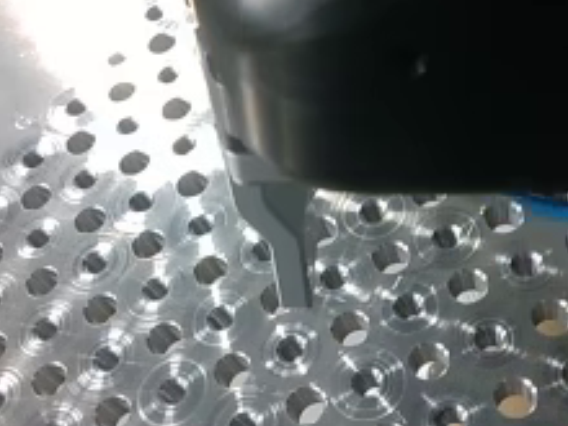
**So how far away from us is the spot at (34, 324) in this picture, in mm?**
approximately 202 mm

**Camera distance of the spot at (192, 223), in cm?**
approximately 20.7 cm

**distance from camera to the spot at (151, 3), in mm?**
approximately 259 mm

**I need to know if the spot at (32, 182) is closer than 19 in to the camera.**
yes

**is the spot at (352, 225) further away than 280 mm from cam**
no

